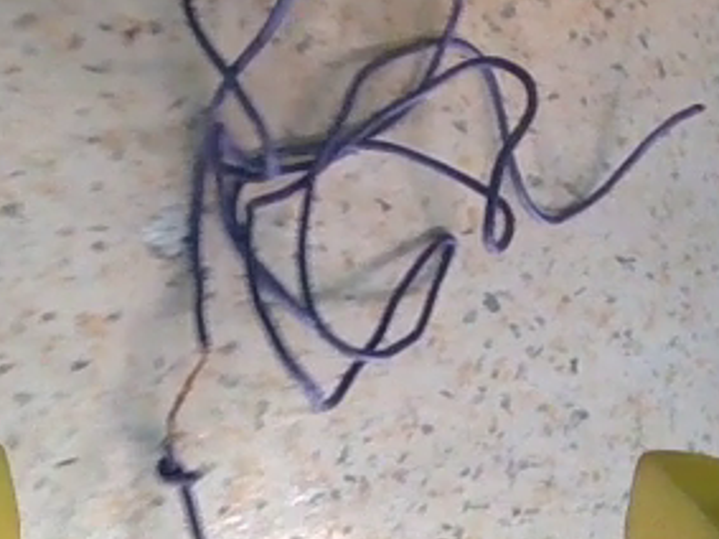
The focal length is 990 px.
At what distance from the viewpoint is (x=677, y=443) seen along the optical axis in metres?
0.245

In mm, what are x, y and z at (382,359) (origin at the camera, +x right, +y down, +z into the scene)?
(4, 16, 188)

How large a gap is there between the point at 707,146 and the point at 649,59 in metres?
0.029

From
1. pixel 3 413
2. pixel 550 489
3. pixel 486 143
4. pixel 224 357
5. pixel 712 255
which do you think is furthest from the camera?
pixel 712 255

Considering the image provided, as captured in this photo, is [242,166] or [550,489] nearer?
[242,166]

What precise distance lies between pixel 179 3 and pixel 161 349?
5.6 centimetres

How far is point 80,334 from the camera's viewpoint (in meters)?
0.153

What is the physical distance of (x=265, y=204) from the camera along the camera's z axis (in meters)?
0.168

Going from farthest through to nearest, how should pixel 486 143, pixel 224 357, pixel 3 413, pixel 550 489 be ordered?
pixel 550 489
pixel 486 143
pixel 224 357
pixel 3 413

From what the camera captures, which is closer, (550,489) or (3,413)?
(3,413)

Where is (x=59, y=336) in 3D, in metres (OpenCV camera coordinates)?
(-0.046, 0.010, 0.151)

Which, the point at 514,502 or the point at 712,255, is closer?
the point at 514,502

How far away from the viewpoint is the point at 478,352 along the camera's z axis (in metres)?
0.203

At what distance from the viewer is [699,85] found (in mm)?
231

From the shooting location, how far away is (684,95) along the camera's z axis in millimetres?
228

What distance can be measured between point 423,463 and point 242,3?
0.095m

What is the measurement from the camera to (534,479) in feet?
0.714

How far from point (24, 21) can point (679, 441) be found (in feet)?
0.591

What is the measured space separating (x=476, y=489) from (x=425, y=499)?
13 mm

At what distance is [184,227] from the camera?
16.0 cm

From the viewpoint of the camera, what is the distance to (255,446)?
0.175 meters

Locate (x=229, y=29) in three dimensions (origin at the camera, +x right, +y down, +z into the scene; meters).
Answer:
(-0.021, -0.039, 0.159)

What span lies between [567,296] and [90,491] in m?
0.107
